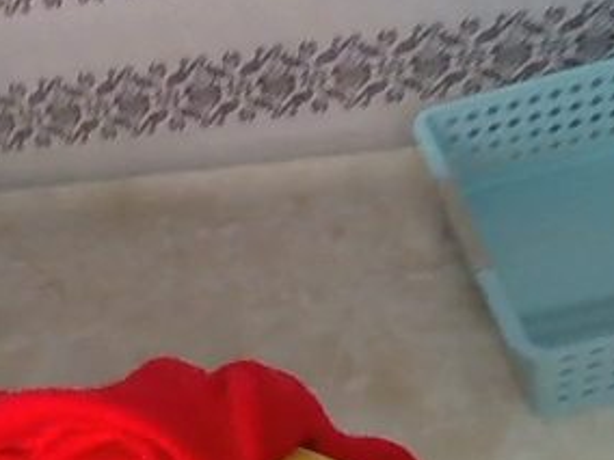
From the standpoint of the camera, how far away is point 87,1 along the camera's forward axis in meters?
0.604

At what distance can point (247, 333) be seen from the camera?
1.964 feet

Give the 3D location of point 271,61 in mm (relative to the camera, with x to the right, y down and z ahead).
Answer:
(-28, -130, 648)

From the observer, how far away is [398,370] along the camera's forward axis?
0.562m

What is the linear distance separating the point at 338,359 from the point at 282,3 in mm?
254

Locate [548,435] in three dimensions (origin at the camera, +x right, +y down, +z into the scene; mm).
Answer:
(139, 119, 518)

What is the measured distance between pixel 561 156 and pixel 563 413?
200mm

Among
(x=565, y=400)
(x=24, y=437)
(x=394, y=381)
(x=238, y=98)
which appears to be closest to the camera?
(x=24, y=437)

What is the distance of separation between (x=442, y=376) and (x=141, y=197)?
294mm

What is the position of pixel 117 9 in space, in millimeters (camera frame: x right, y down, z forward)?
(-140, -163, 611)

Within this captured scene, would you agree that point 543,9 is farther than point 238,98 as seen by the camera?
No

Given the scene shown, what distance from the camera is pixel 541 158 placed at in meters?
0.633

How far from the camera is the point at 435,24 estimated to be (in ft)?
2.045

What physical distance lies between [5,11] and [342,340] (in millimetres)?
345

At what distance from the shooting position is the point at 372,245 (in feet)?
2.073

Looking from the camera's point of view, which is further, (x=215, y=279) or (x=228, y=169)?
(x=228, y=169)

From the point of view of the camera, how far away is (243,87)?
66.5 centimetres

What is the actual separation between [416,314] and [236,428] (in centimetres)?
51.0

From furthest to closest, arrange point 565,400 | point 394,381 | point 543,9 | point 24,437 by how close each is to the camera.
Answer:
1. point 543,9
2. point 394,381
3. point 565,400
4. point 24,437

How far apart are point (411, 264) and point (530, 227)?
0.086 m

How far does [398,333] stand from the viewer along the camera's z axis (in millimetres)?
579

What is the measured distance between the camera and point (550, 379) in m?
0.482
